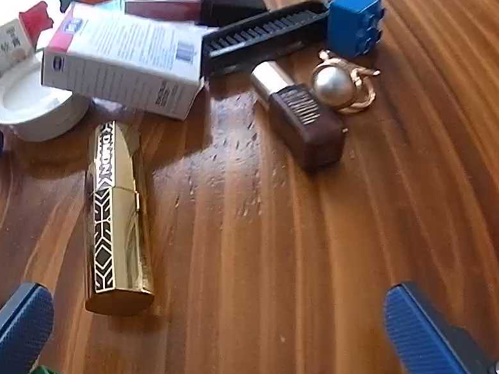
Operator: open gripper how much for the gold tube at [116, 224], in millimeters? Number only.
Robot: 21
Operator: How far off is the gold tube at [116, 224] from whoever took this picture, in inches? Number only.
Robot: 5.2
